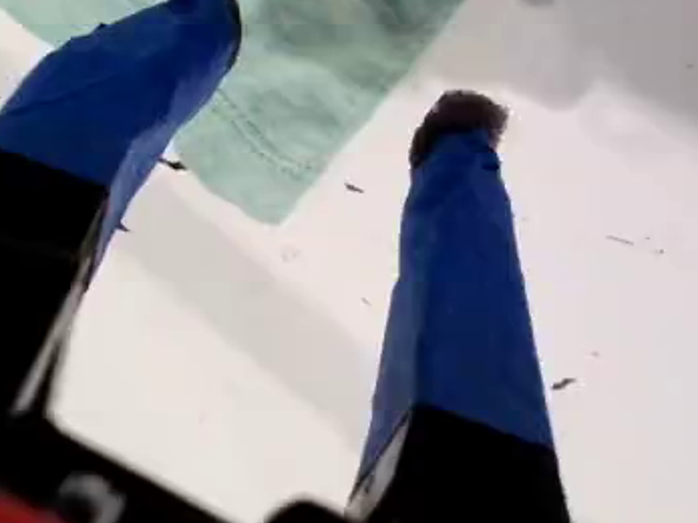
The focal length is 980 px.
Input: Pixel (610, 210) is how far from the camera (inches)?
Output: 7.1 inches, roughly.
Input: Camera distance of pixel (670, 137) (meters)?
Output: Estimated at 0.165 meters.
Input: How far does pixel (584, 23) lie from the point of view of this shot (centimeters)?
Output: Maybe 15.9 centimeters.
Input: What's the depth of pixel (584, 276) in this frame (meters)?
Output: About 0.194 meters.
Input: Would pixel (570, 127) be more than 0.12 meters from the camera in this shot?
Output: Yes.
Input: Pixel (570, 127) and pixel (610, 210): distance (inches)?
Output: I get 0.7 inches.
